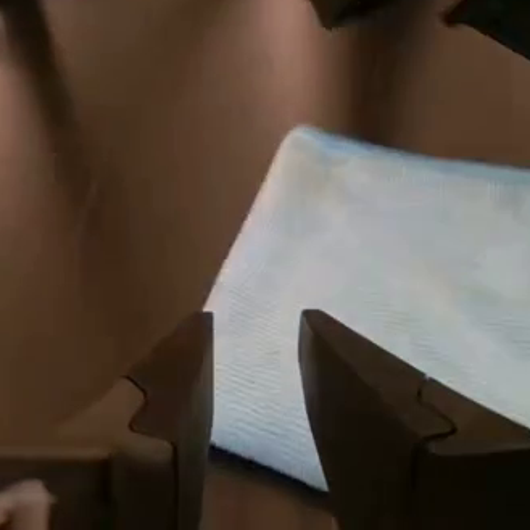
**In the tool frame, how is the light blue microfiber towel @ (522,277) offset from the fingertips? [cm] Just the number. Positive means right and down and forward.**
10.8, 2.5, 8.2

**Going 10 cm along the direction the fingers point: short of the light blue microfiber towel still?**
No

